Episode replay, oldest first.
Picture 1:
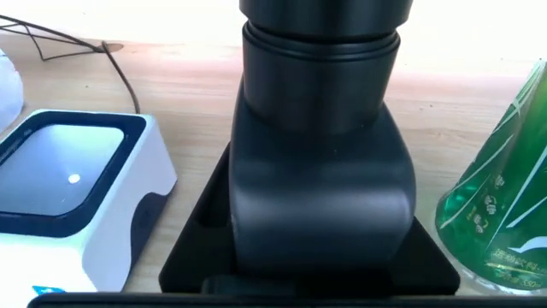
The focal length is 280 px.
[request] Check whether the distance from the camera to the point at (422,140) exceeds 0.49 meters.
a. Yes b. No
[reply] b
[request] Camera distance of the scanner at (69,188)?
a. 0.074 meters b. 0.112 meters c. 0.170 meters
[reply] c
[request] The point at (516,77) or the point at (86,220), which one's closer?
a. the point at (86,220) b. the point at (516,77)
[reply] a
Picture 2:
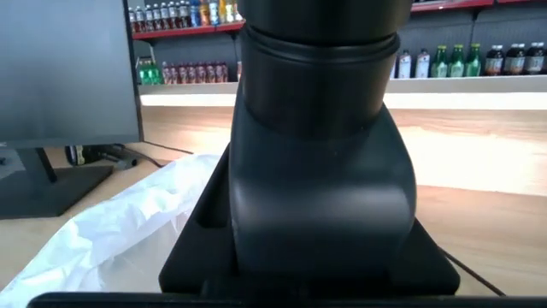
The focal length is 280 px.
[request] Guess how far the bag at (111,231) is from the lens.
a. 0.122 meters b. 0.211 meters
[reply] b
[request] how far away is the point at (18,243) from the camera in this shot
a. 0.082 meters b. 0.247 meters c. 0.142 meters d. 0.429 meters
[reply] d
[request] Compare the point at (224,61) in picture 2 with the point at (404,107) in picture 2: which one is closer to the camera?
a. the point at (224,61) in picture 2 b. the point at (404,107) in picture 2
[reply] b
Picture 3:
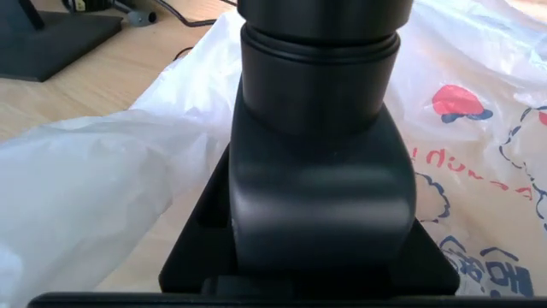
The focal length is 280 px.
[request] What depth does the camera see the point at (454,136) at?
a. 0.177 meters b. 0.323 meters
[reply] a
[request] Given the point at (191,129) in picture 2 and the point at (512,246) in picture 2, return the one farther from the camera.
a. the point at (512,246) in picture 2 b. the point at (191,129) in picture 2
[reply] b
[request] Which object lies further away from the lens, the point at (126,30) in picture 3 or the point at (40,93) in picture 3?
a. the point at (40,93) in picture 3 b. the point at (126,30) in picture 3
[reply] b
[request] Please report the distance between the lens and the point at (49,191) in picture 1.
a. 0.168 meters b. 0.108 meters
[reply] a
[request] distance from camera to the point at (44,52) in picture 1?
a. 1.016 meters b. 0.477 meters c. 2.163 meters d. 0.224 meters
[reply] b
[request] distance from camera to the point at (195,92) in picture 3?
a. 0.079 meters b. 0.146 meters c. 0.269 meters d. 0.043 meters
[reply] b
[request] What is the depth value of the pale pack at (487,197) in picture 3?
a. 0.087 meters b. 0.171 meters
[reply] b
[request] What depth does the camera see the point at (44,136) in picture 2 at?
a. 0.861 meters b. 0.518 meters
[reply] b
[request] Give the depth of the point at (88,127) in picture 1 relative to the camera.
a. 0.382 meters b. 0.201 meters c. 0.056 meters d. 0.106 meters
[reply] b
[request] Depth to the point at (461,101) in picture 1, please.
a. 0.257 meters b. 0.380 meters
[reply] b
